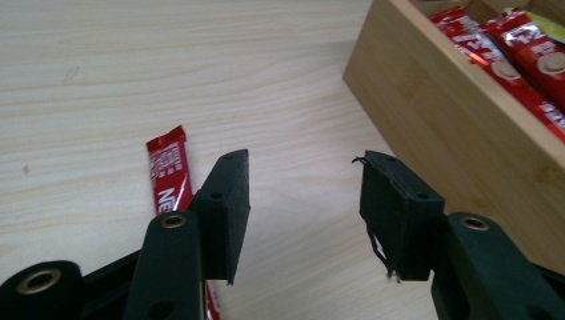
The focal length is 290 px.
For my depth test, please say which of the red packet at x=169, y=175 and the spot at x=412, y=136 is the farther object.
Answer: The spot at x=412, y=136 is more distant.
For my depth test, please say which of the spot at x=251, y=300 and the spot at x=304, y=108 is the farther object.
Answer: The spot at x=304, y=108 is more distant.
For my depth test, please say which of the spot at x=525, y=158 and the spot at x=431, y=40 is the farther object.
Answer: The spot at x=431, y=40 is more distant.
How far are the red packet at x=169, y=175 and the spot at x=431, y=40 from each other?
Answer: About 16.3 centimeters apart.
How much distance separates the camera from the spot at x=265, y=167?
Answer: Somewhere near 18.3 centimeters.
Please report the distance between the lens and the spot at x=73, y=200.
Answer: It's about 15.3 centimeters away.
